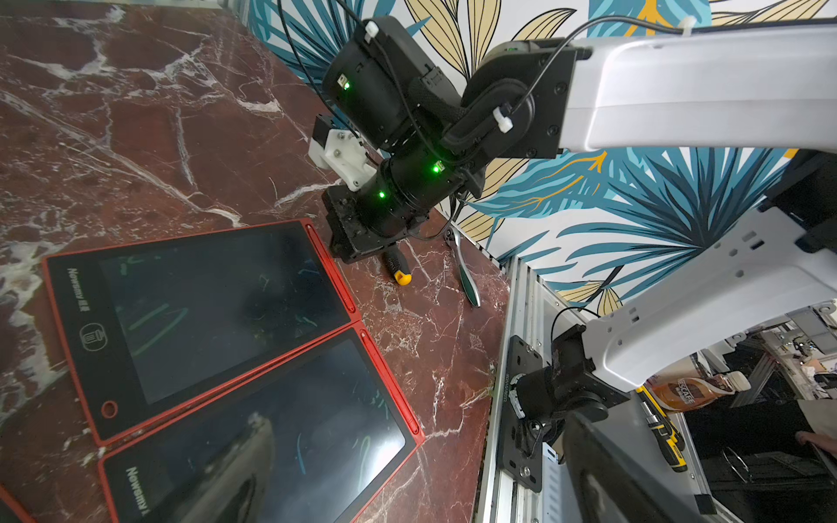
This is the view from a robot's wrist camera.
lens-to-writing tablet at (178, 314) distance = 253 mm
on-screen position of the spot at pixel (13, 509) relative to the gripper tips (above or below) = below
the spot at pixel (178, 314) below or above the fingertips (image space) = above
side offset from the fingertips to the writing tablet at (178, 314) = left 207 mm
